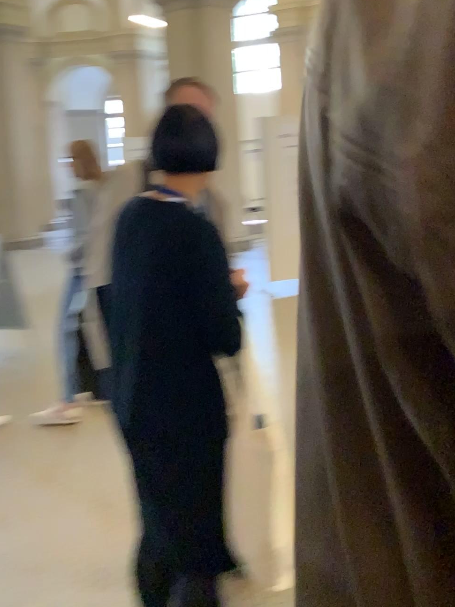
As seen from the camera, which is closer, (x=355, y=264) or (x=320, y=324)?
(x=355, y=264)

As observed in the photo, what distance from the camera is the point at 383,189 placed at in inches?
7.4

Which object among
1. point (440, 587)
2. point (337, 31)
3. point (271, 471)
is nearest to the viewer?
point (337, 31)

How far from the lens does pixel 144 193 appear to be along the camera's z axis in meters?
1.91

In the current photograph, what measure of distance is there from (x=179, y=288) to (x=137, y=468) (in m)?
0.51

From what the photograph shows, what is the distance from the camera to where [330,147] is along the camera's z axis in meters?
0.18

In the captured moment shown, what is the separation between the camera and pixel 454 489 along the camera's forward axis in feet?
0.61

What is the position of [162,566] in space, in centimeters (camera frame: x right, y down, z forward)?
(-17, 70, 204)

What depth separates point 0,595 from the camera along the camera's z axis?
2725 mm

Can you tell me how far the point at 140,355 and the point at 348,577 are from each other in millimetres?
1607

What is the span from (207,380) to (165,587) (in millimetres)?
607

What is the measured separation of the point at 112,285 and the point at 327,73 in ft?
5.79

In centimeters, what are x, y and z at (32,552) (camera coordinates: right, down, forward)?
(-76, 96, 300)

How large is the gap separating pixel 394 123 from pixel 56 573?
2.92 metres

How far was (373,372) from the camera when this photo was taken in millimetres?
207

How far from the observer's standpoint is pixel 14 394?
16.6 ft

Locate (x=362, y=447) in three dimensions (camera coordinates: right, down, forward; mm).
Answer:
(43, 46, 242)

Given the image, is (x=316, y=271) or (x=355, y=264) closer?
(x=355, y=264)

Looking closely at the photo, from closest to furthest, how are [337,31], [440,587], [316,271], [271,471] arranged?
[337,31], [440,587], [316,271], [271,471]

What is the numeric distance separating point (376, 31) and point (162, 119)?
175cm

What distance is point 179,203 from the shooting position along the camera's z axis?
6.01 feet

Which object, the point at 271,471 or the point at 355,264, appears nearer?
the point at 355,264

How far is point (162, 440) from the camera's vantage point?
6.19 feet
